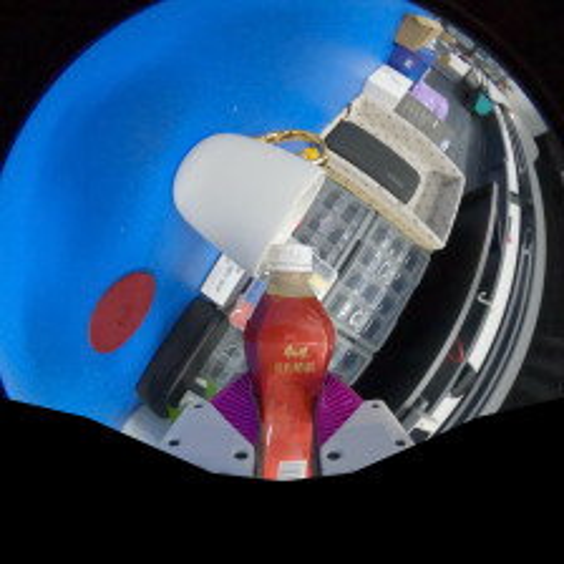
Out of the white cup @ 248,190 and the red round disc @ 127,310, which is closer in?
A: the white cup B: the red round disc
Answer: A: the white cup
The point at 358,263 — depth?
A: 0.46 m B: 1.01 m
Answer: A: 0.46 m
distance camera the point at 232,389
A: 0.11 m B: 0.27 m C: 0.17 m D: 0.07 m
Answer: A: 0.11 m
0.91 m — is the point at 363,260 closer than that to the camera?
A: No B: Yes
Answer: B: Yes
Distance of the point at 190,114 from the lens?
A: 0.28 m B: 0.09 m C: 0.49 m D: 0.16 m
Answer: B: 0.09 m
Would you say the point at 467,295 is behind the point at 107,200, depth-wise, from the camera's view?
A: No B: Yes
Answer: B: Yes
